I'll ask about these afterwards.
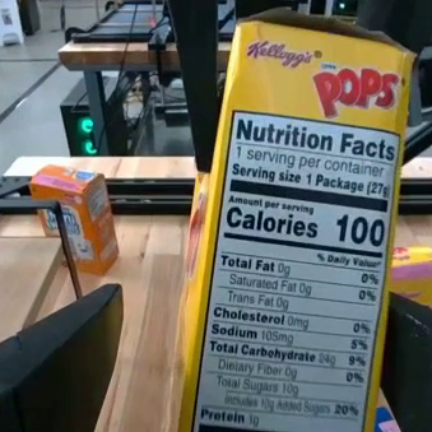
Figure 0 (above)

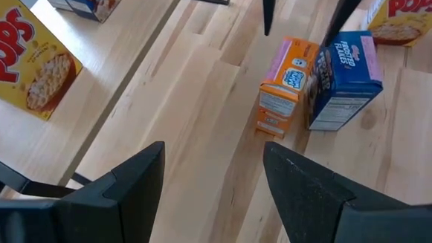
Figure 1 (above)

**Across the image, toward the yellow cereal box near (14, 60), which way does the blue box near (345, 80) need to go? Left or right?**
left

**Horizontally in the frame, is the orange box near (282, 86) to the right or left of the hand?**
right

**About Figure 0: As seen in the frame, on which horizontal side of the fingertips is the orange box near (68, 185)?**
left

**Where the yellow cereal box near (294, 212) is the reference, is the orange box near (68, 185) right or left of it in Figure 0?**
left

